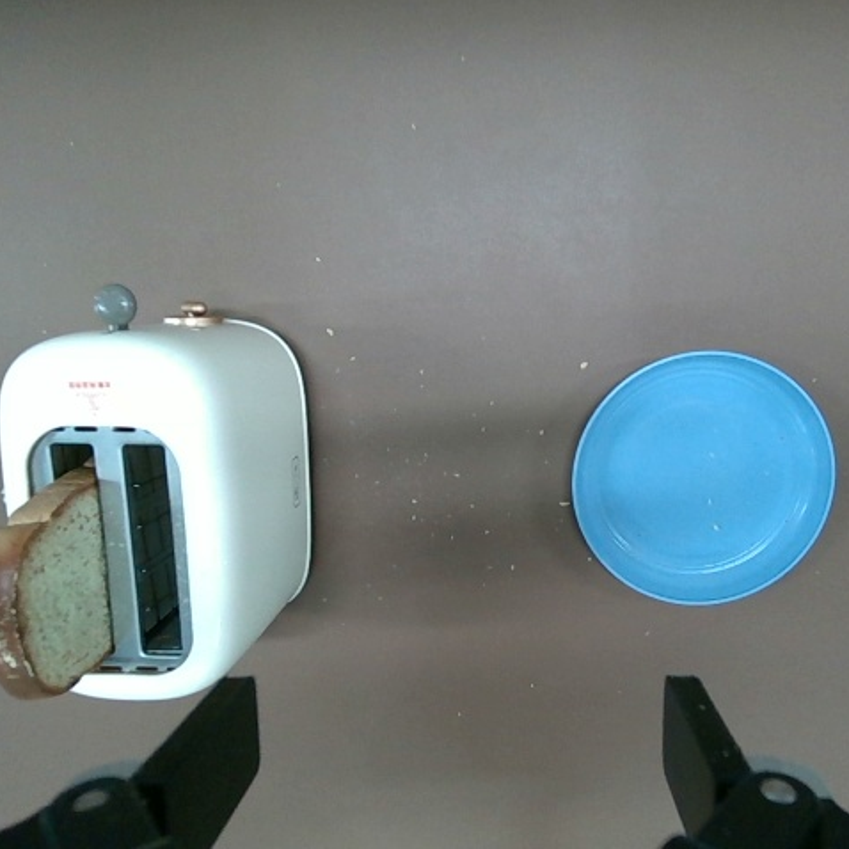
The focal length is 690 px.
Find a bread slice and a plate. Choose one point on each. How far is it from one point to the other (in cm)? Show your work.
Bread slice: at (41, 565), depth ≈ 34.5 cm
Plate: at (704, 471), depth ≈ 53.7 cm
Offset across the image ≈ 39.1 cm
Depth offset = 53.7 − 34.5 = 19.2 cm
Distance = √(offset across the image² + depth offset²) = √(39.1² + 19.2²) = 43.6 cm
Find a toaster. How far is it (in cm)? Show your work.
Location: (187, 405)
Edges: (149, 326), (163, 697)
Size in the image = √((163 − 149)² + (697 − 326)²) = 371 px
Real size ≈ 22.1 cm
Distance from the camera = focal length × real size ÷ size in the image = 690 × 22.1 ÷ 371 = 41.1 cm
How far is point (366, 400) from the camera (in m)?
0.54
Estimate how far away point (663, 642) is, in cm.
57.2
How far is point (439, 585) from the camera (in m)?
0.57
